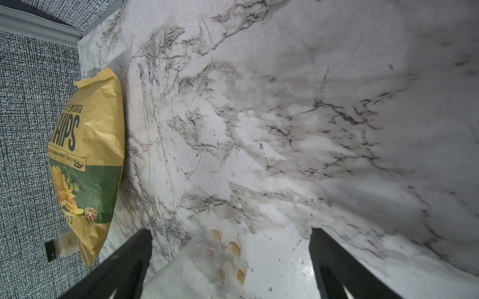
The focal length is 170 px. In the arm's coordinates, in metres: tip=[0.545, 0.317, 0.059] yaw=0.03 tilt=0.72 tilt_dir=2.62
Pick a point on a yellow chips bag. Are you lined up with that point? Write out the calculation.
Yellow chips bag: pixel (87, 141)
Where the gripper would land if lowered straight down: (271, 207)
Gap right in the picture ≈ -0.279 m
Gap up in the picture ≈ 0.036 m
Picture right, in the arm's axes = (cos(yaw), sin(yaw)) = (cos(0.03), sin(0.03)) = (1.000, 0.030)
Picture up, in the arm's axes = (-sin(yaw), cos(yaw)) = (-0.030, 1.000)
Move = gap right * picture right + gap up * picture up = -0.279 * (1.000, 0.030) + 0.036 * (-0.030, 1.000) = (-0.280, 0.028) m
New position = tip + move = (0.545, 0.317) + (-0.280, 0.028) = (0.265, 0.345) m
Distance to move = sqrt((-0.280)^2 + 0.028^2) = 0.281 m
Lined up (within 0.02 m)? 0.281 >= 0.02, so no
